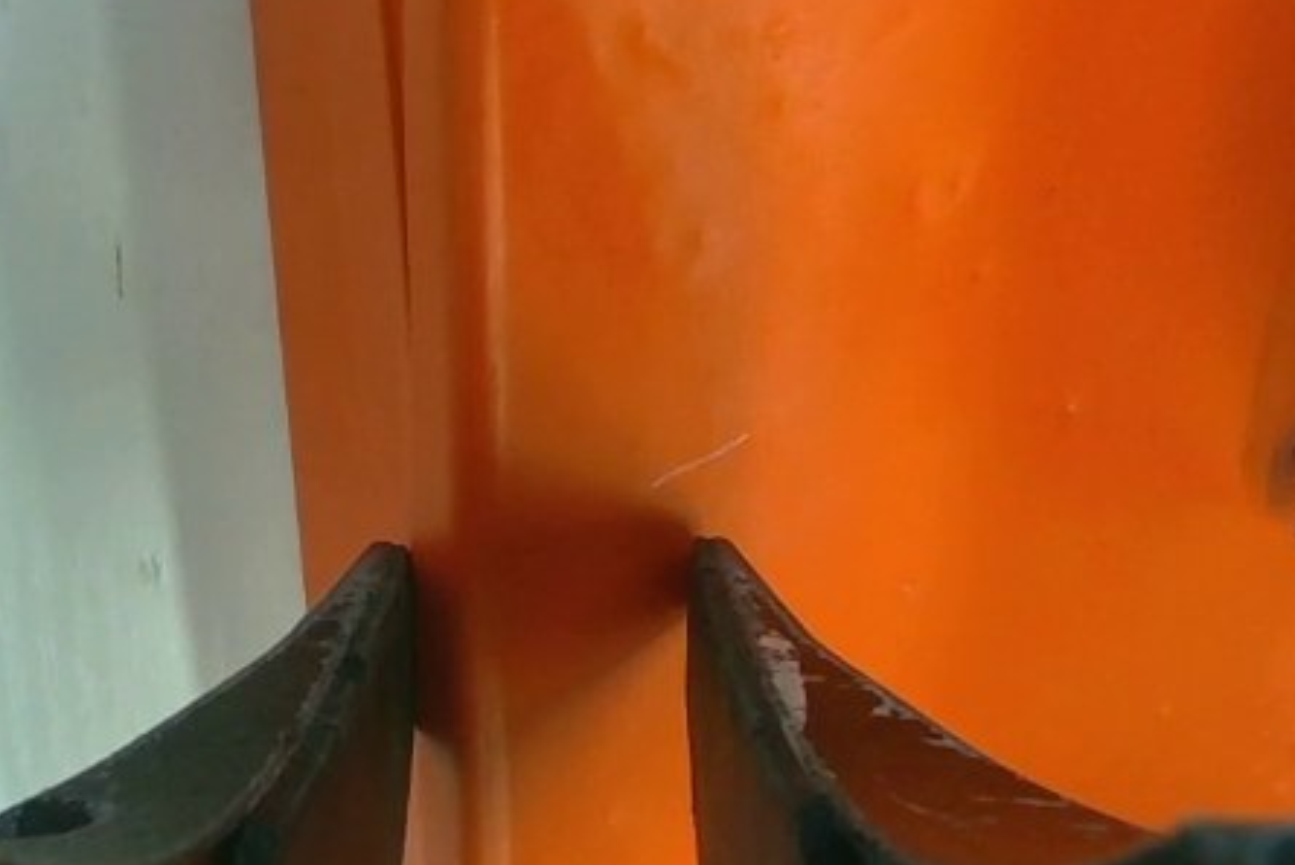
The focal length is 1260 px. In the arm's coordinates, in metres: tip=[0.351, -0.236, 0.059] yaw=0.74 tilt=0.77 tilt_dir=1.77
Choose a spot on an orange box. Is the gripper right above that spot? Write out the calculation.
Orange box: pixel (894, 144)
Spot straight below the gripper: (550, 566)
Error right in the picture ≈ 0.036 m
Error up in the picture ≈ 0.048 m
Picture right, in the arm's axes = (cos(yaw), sin(yaw)) = (cos(0.74), sin(0.74)) = (0.738, 0.674)
Picture up, in the arm's axes = (-sin(yaw), cos(yaw)) = (-0.674, 0.738)
Move = error right * picture right + error up * picture up = 0.036 * (0.738, 0.674) + 0.048 * (-0.674, 0.738) = (-0.006, 0.060) m
Goal = tip + move = (0.351, -0.236) + (-0.006, 0.060) = (0.345, -0.176) m
Length of the move = sqrt((-0.006)^2 + 0.060^2) = 0.060 m
Lined up (within 0.02 m)? 0.060 >= 0.02, so no
